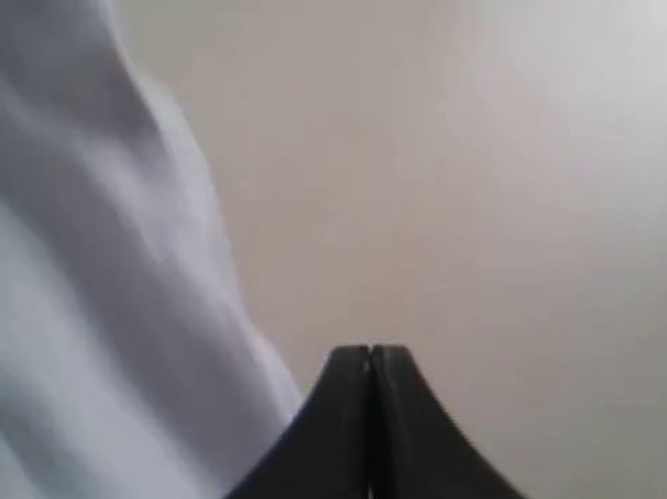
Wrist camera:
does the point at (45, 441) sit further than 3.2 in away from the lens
Yes
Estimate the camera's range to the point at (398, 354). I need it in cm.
11.2 cm
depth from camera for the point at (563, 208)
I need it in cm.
23.0 cm
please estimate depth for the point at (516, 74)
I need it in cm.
25.5 cm
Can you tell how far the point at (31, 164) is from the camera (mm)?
216 mm
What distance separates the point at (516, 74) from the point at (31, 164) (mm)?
172 mm
